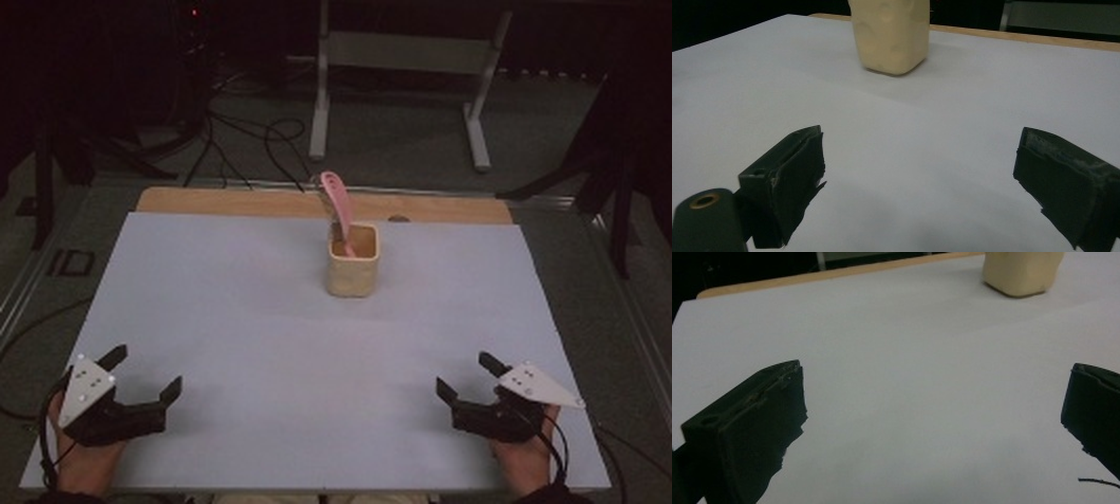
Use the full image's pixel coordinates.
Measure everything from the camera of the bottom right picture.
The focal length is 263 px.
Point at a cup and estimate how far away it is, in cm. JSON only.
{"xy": [1023, 253], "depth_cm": 32.0}
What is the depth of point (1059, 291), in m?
0.39
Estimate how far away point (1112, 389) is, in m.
0.07
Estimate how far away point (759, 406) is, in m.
0.07
